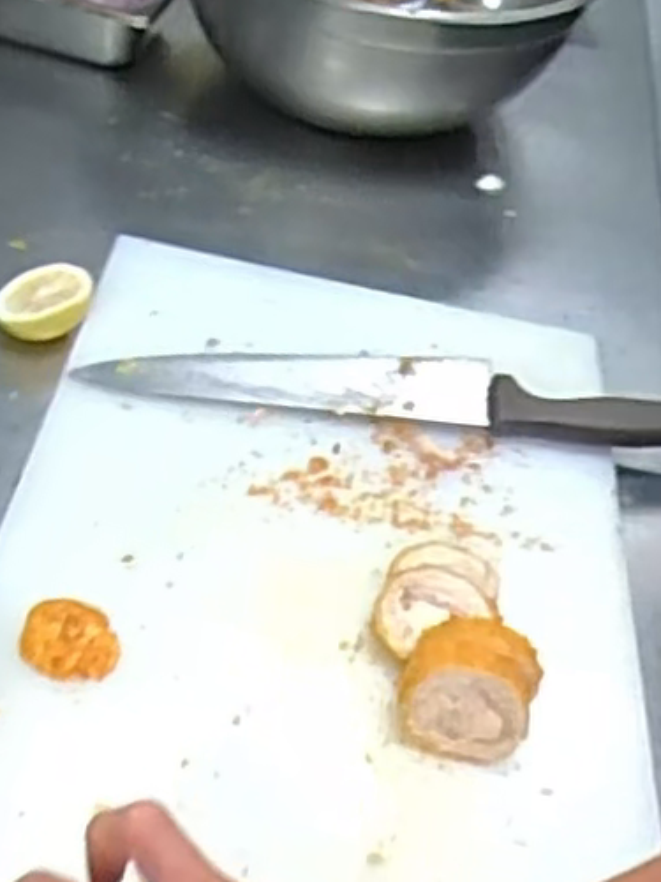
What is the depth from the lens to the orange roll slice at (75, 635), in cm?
50.6
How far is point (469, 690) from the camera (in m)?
0.465
